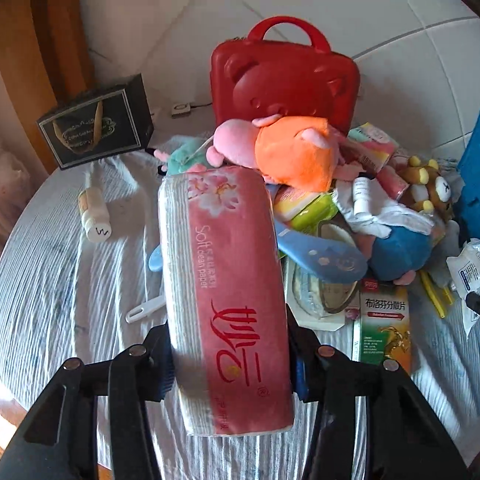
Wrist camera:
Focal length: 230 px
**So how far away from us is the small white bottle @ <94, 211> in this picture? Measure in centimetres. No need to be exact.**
That's 31 cm.

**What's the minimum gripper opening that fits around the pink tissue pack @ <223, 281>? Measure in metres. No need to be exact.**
Maybe 0.05 m.

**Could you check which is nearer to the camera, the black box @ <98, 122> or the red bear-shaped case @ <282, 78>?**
The red bear-shaped case is closest.

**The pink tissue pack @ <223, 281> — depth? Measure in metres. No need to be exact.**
0.08 m, roughly.

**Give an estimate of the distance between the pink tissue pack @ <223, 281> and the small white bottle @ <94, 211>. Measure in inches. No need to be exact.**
Looks like 13 in.

